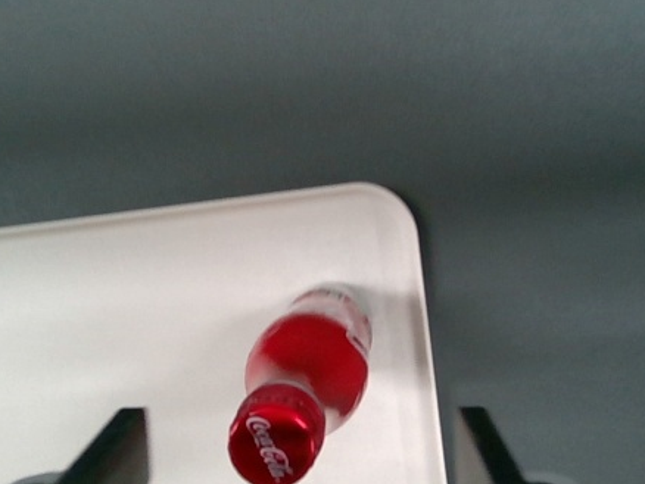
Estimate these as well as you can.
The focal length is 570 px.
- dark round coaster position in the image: no dark round coaster visible
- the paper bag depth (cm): paper bag not found
- distance from the coke bottle at pixel (299, 381) to the spot at pixel (262, 75) (cm): 20
- the spot at pixel (5, 405) camera depth (cm): 37
